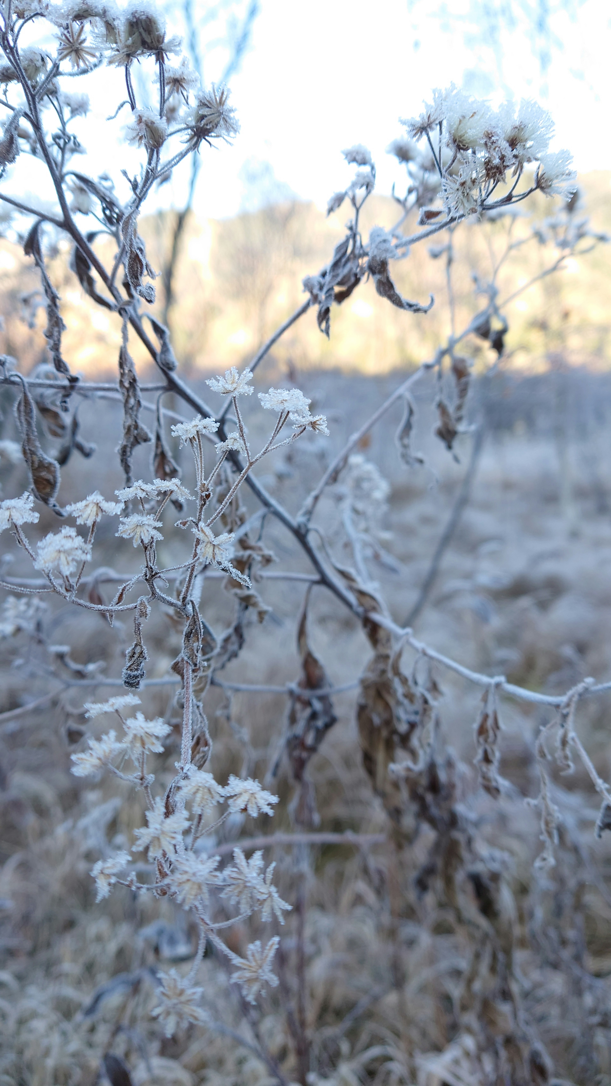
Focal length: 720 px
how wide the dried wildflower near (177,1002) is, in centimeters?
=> 1.3 centimetres
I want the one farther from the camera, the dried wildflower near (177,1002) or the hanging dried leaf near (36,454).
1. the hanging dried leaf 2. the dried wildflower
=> 1
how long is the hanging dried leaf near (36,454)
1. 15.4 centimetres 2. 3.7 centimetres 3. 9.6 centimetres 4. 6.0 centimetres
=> 2
